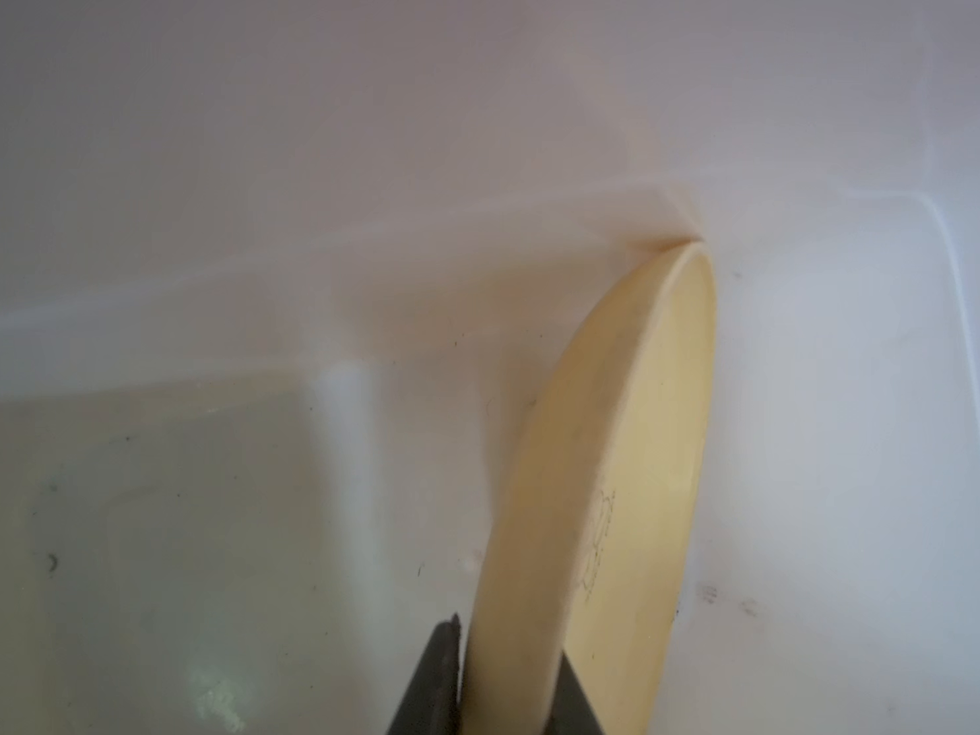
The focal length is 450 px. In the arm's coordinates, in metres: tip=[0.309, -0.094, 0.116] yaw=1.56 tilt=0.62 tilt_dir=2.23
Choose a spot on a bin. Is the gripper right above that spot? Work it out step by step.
Bin: pixel (893, 410)
Spot straight below the gripper: (362, 494)
Error right in the image ~ 0.201 m
Error up in the image ~ 0.033 m
Image right, in the arm's axes = (cos(yaw), sin(yaw)) = (cos(1.56), sin(1.56)) = (0.011, 1.000)
Image up, in the arm's axes = (-sin(yaw), cos(yaw)) = (-1.000, 0.011)
Move = error right * image right + error up * image up = 0.201 * (0.011, 1.000) + 0.033 * (-1.000, 0.011) = (-0.031, 0.201) m
New position = tip + move = (0.309, -0.094) + (-0.031, 0.201) = (0.278, 0.107) m
Distance to move = sqrt((-0.031)**2 + 0.201**2) = 0.203 m
Lined up (within 0.02 m)? 0.203 >= 0.02, so no
